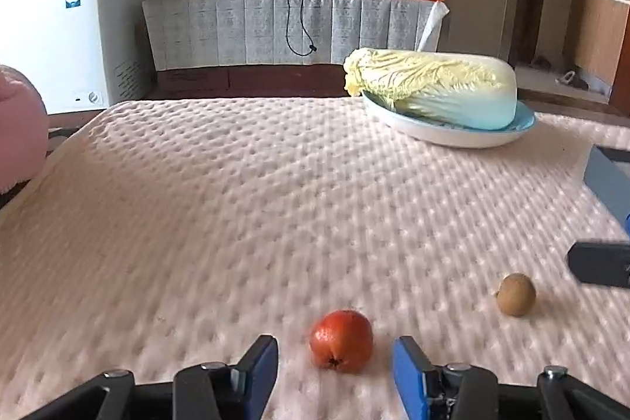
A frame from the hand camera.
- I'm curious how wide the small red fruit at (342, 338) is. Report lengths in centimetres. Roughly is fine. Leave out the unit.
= 3
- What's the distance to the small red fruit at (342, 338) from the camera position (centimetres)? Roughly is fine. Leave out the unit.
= 20
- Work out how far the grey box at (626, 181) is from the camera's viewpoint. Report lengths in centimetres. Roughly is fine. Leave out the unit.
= 33
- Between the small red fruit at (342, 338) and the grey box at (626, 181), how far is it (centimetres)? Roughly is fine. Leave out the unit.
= 30
